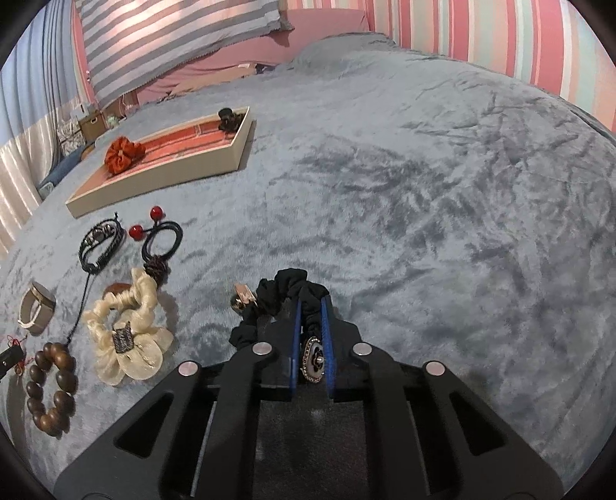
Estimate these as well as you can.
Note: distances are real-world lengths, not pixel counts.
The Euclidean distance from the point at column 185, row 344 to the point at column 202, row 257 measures 2.9 inches.
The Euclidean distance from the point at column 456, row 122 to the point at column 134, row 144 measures 22.8 inches.
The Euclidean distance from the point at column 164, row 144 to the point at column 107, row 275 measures 14.9 inches.
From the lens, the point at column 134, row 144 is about 14.2 inches away.
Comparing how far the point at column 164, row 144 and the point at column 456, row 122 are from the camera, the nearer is the point at column 456, row 122.
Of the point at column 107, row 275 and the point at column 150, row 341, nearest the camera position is the point at column 150, row 341.
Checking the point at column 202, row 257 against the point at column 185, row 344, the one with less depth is the point at column 185, row 344.
